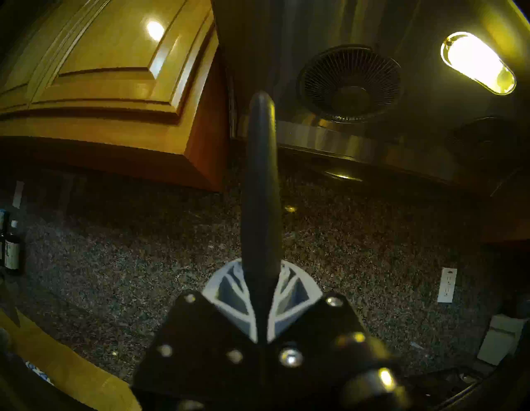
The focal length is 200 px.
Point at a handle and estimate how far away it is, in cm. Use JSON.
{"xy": [260, 209], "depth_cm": 9.7}
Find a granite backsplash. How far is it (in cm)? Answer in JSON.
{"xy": [115, 244], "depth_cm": 55.5}
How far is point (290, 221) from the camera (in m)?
0.565
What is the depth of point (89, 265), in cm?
54.5
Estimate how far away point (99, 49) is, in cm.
31.6
